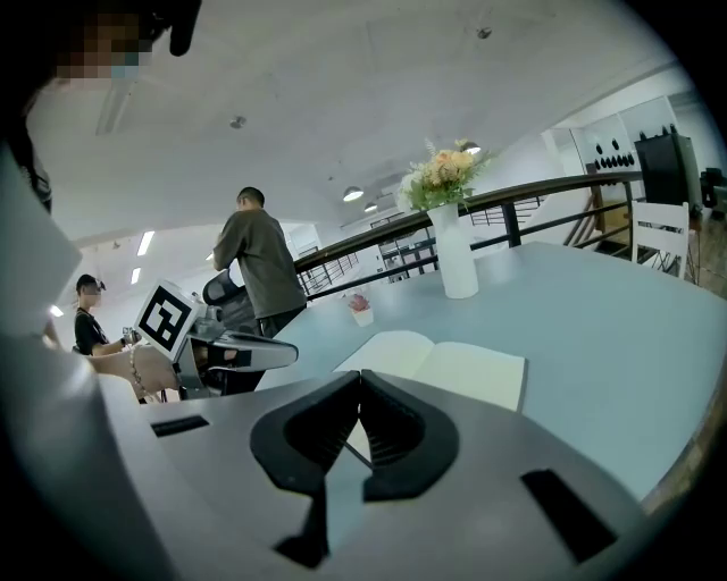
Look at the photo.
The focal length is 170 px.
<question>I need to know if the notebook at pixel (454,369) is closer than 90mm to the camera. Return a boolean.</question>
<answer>false</answer>
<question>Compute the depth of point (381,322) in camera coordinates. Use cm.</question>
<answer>~45.1cm</answer>
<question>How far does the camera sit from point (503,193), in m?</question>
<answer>~0.632m</answer>
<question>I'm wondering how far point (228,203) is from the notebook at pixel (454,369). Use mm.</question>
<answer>~3484mm</answer>
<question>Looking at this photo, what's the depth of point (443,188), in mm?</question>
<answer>~328mm</answer>
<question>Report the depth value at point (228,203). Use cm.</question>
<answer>~225.0cm</answer>
